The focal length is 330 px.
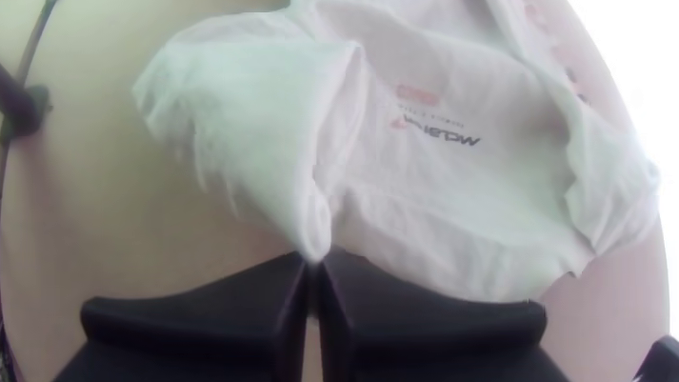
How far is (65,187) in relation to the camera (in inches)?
6.69

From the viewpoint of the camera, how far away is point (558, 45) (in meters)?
0.34

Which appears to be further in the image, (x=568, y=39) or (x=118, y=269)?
(x=568, y=39)

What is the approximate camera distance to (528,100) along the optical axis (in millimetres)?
238

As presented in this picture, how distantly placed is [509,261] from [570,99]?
0.546 feet

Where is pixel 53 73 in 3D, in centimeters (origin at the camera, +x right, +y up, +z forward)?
(-24.5, 9.7, 18.7)

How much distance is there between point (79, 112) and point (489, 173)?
309mm

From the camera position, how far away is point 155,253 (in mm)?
176

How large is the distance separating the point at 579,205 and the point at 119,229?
314mm

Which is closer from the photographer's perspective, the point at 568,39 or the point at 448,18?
the point at 448,18

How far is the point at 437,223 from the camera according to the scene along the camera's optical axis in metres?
0.18

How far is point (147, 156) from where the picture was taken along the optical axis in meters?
0.19

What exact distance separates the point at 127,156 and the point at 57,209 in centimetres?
6.8

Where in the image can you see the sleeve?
(249, 114)

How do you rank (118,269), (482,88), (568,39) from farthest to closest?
(568,39) > (482,88) > (118,269)

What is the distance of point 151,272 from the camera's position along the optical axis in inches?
6.77

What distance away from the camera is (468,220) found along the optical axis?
182 millimetres

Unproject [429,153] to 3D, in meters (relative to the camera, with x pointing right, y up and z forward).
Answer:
(0.058, 0.023, 0.205)
